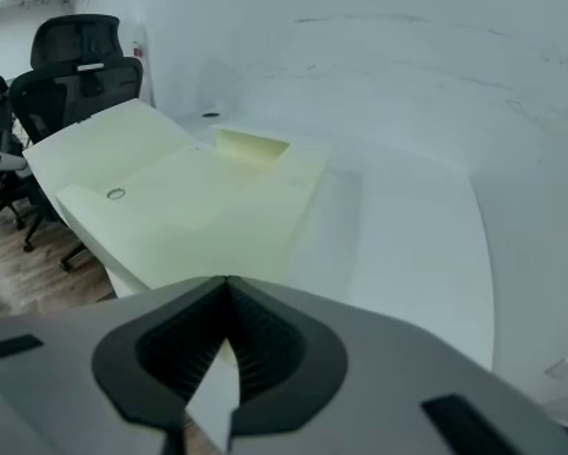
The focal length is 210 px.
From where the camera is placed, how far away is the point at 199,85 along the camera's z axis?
74.3 centimetres

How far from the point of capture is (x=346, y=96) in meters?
0.488

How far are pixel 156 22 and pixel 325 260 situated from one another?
1428mm

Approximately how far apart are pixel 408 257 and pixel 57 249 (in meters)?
1.753

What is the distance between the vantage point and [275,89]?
1.902 feet

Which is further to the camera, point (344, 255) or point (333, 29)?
point (333, 29)

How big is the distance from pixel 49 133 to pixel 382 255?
91.5cm

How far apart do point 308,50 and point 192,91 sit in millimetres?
634

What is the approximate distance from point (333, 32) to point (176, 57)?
83.7cm

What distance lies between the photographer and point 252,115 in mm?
665

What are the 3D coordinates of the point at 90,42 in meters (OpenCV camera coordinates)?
(-0.582, -0.557, 0.300)

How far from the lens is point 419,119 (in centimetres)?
42.9

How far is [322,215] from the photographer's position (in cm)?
29.1

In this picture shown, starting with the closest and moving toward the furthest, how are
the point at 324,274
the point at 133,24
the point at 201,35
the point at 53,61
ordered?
the point at 324,274, the point at 53,61, the point at 201,35, the point at 133,24

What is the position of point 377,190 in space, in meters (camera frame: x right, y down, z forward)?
(0.158, -0.057, 0.344)

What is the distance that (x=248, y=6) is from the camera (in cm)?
44.1

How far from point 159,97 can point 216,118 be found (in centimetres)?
75.7

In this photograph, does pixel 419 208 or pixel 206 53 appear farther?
pixel 206 53

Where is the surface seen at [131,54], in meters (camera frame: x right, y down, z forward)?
(-0.962, -1.111, 0.821)

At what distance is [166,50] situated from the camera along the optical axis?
73.8 centimetres

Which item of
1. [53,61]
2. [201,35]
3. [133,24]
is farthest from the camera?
[133,24]

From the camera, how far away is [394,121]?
1.515ft

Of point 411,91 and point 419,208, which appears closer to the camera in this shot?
point 419,208
